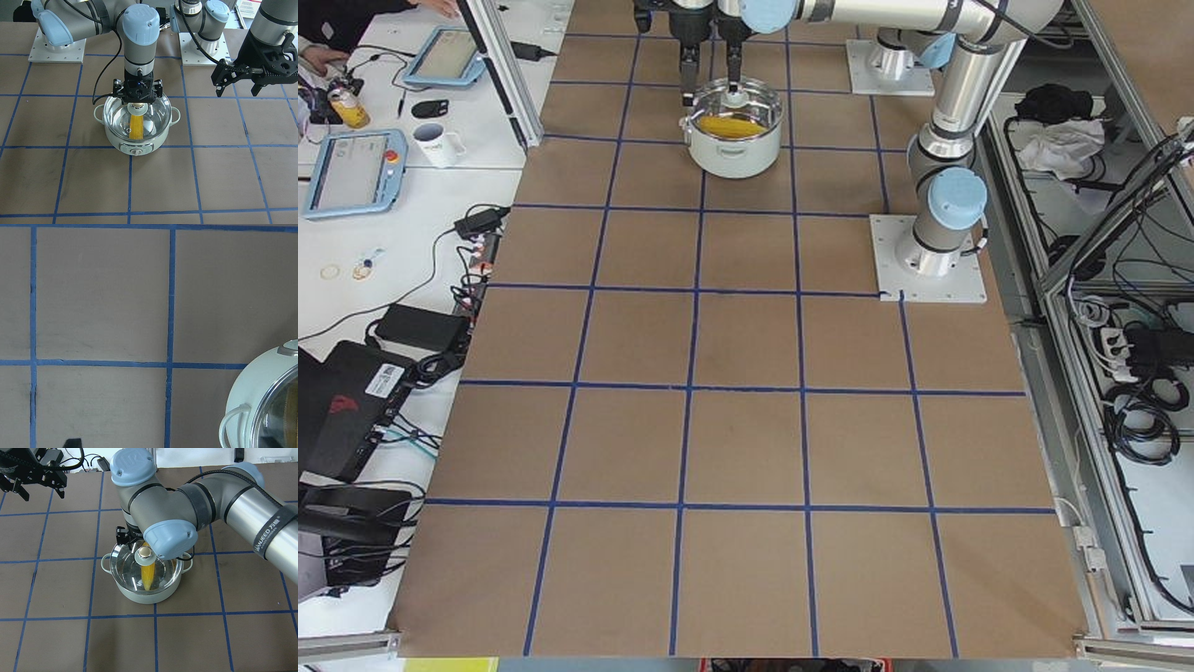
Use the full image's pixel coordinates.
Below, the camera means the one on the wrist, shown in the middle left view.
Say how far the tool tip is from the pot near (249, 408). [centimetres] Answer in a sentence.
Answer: The straight-line distance between the gripper tips and the pot near (249, 408) is 26.2 cm.
